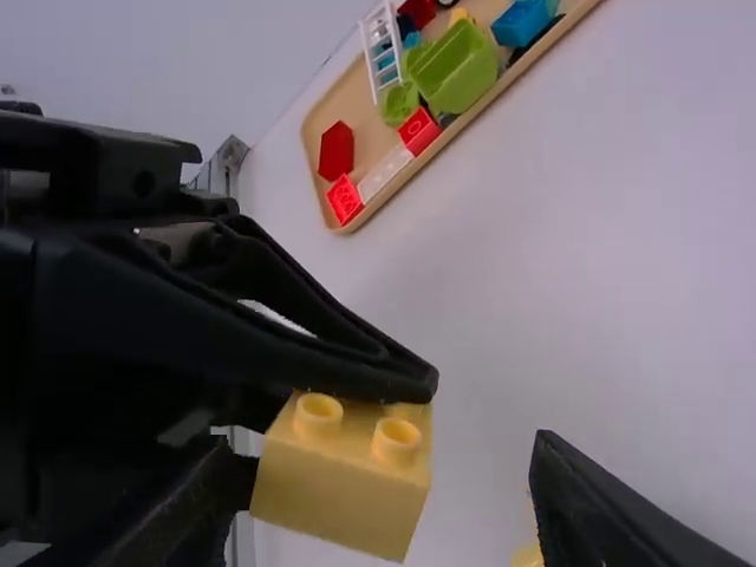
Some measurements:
Grasp planning: width of the yellow block at (340, 487)?
A: 2 cm
B: 3 cm
Answer:
B
Camera-to-yellow block at (340, 487) range?
A: 8 cm
B: 18 cm
Answer:
A
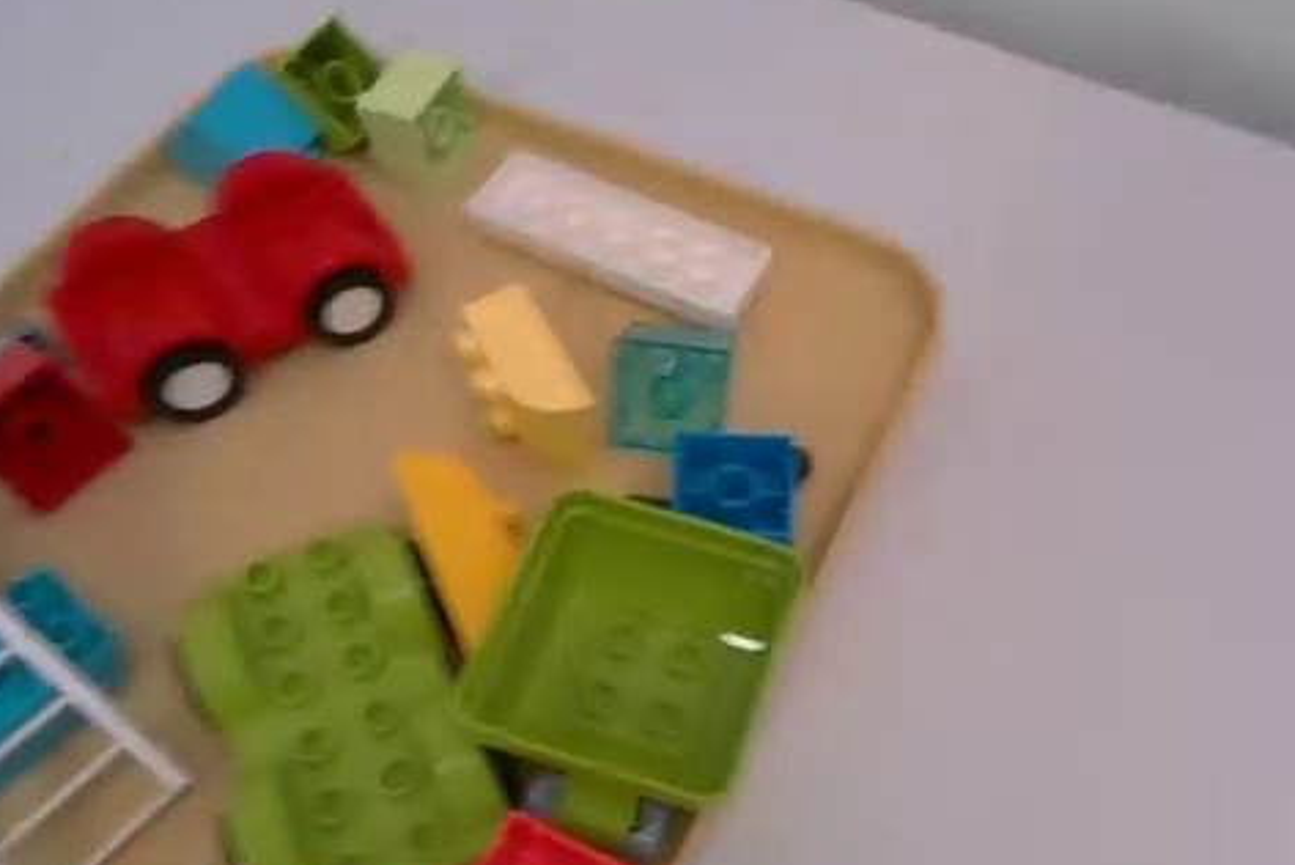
Camera-to-white plate at (621, 237) range?
A: 19 cm
B: 11 cm
C: 6 cm
D: 35 cm
Answer:
D
